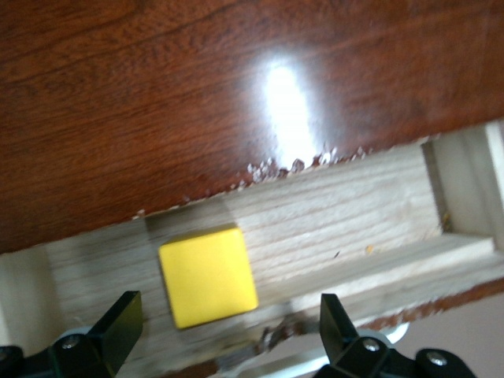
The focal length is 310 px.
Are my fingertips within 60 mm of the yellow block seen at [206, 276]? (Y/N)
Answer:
Y
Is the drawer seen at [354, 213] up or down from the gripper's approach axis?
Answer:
up
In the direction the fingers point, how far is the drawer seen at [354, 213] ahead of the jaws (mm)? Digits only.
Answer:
81
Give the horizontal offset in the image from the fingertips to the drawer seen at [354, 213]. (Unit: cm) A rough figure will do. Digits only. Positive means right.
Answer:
9
